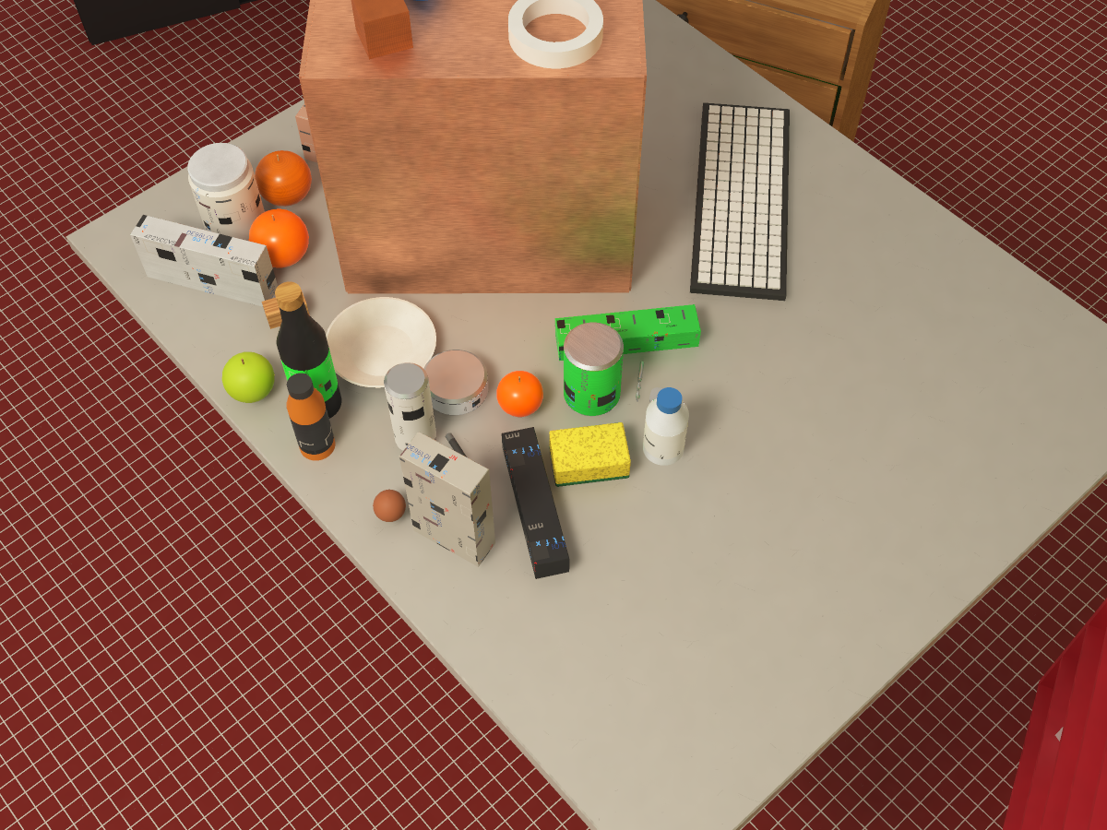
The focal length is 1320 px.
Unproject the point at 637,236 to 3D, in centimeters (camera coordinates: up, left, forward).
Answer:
(25.2, -11.9, 186.6)

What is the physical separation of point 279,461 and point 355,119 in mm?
438

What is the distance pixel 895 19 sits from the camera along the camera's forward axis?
341.9 centimetres

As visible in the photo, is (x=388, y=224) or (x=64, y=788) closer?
(x=388, y=224)

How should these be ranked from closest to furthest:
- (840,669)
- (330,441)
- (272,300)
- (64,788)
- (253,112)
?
(840,669) → (330,441) → (272,300) → (64,788) → (253,112)

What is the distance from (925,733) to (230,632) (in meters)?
1.298

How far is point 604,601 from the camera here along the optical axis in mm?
1560

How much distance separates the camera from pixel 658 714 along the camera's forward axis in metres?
1.485

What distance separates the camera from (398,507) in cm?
159.3

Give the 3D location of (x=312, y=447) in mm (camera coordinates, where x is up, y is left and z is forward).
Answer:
(-41, 300, 1641)

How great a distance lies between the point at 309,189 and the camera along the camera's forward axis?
1.886m

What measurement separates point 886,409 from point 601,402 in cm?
37.2

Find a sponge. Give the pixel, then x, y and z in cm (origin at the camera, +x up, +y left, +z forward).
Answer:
(589,454), at (-4.8, -4.5, 162.6)

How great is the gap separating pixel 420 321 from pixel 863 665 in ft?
2.358

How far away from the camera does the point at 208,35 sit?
3.395 m

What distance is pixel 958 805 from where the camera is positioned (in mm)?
2314

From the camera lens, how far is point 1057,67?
10.892 feet

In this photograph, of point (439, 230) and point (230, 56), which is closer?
point (439, 230)

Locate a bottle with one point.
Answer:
(665, 428)
